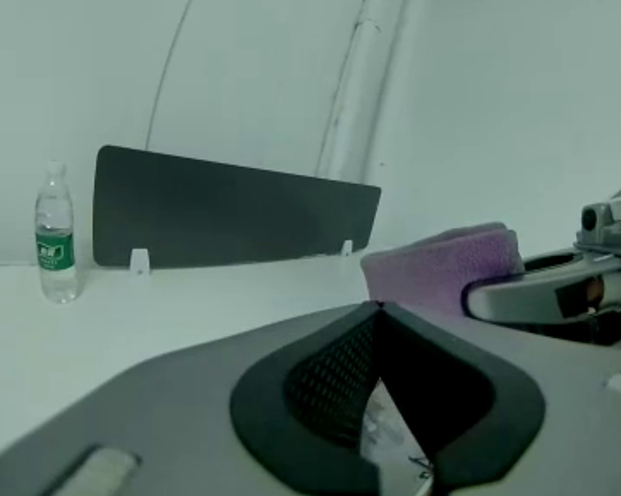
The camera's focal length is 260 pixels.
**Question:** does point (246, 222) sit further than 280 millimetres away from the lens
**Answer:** Yes

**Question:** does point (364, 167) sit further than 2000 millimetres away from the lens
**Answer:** No

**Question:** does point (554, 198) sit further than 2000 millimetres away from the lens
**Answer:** No

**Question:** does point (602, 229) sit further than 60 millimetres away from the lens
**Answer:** Yes

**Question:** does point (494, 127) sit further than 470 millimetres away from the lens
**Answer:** Yes

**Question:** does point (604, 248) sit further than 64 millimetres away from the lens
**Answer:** Yes

